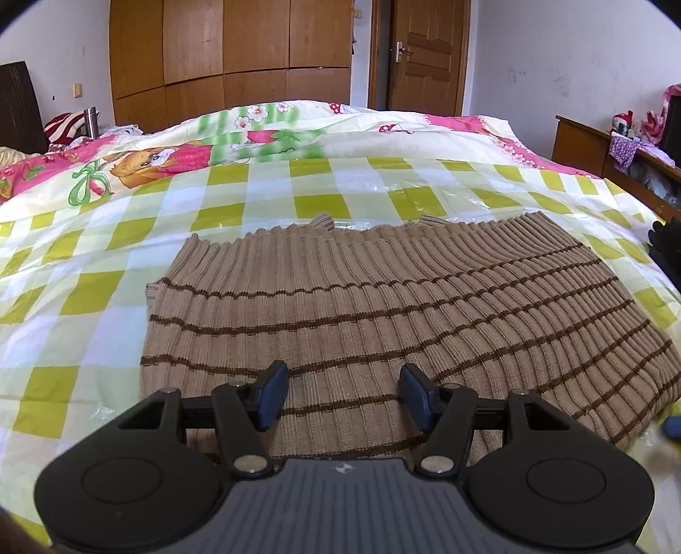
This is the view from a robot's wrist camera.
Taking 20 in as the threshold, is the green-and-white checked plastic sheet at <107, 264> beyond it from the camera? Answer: Nope
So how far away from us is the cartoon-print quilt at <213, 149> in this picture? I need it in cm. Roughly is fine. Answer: 44 cm
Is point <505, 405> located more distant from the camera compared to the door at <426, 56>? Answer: Nope
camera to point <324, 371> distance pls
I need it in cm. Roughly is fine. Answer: 15 cm
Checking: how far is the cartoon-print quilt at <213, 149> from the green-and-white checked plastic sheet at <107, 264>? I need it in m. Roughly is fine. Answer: 0.28 m
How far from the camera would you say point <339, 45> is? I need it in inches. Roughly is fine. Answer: 62 in
